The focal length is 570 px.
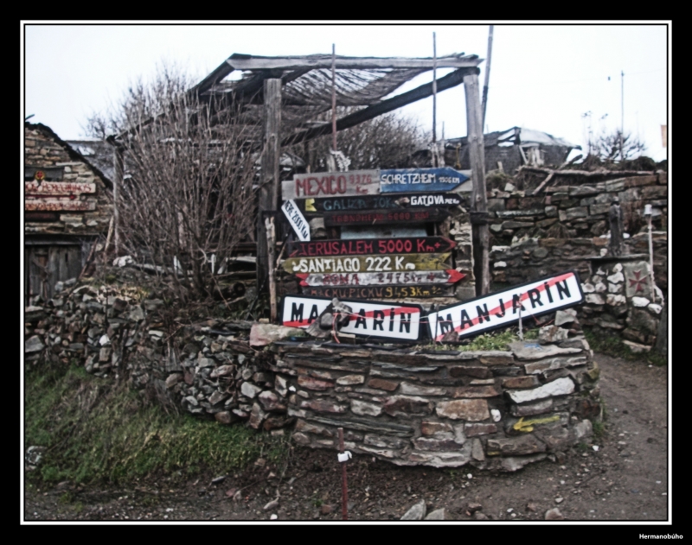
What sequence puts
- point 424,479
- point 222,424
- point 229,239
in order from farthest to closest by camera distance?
point 229,239
point 222,424
point 424,479

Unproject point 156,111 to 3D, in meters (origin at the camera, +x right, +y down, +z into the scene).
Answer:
(-2.70, -2.29, 8.12)

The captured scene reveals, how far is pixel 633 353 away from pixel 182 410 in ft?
21.0

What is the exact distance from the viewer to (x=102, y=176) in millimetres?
12312

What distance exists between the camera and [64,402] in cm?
789

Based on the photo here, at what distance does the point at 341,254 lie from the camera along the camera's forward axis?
6773mm

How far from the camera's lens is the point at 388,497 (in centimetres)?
538

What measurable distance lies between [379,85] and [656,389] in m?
5.33

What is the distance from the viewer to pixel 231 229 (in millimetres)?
7637

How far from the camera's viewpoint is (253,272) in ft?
27.2

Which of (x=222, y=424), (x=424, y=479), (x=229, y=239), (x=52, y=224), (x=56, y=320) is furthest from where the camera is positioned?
(x=52, y=224)

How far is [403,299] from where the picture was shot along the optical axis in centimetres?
670

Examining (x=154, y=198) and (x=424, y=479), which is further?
(x=154, y=198)

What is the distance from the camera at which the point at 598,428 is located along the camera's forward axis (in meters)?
5.91

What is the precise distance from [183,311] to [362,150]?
376 inches

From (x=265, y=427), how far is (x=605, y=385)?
4.40 meters

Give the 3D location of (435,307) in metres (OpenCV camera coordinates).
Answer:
(0.98, 0.38, 6.27)

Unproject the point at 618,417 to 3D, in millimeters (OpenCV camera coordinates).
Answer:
(3059, 1634, 6430)

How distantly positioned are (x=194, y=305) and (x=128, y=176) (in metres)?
2.93

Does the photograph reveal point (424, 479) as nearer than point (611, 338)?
Yes

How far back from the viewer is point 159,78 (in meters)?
9.23

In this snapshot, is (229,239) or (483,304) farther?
(229,239)

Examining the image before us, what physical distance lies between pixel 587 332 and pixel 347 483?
5.39 m
